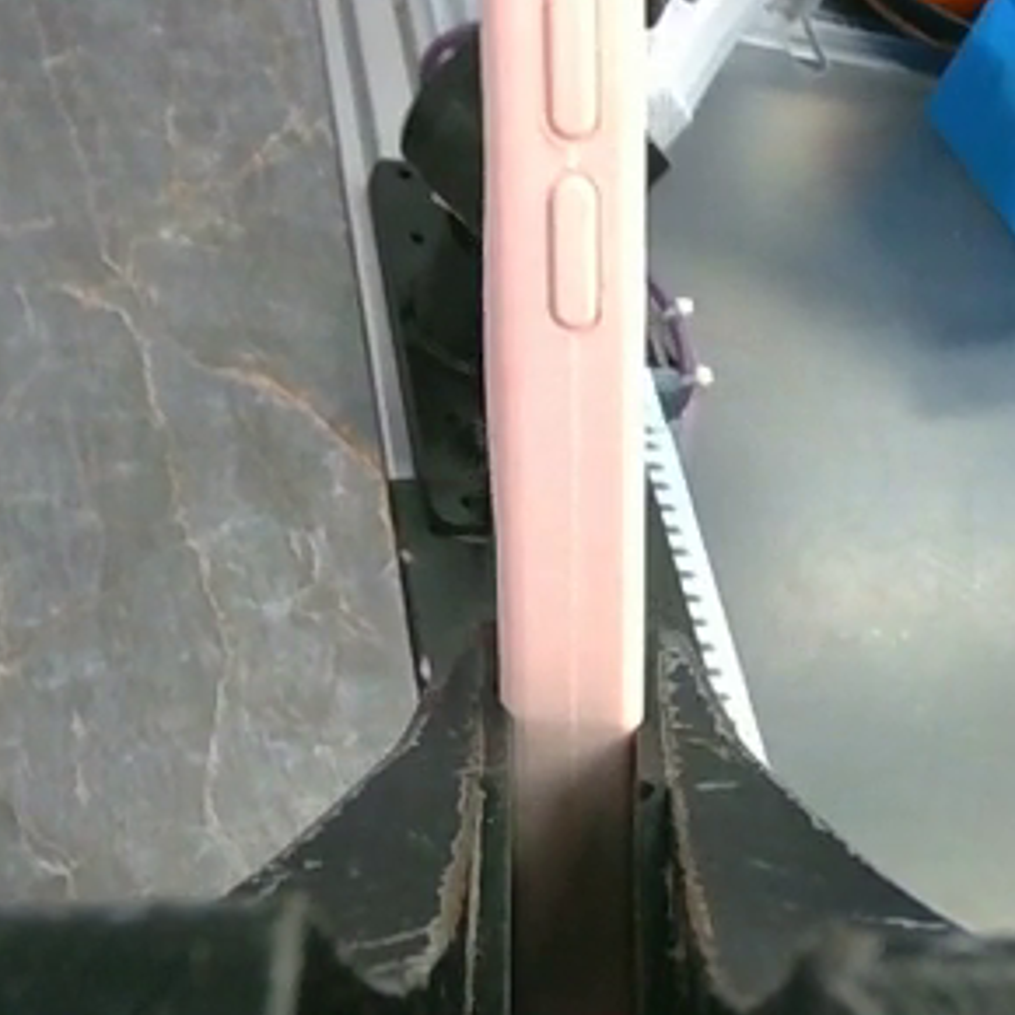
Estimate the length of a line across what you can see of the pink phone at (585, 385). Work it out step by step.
Real size ≈ 1.1 cm
Edge pixels: (488, 387), (642, 385)
Apparent size = √((642 − 488)² + (387 − 385)²) = 154 px
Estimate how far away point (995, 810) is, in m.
0.541
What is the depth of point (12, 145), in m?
0.562
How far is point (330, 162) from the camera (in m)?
0.626
